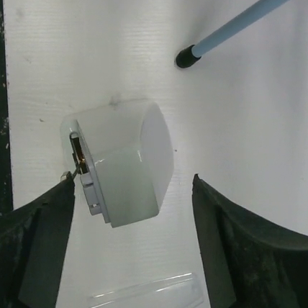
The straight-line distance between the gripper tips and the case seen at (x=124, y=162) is 0.9 inches.
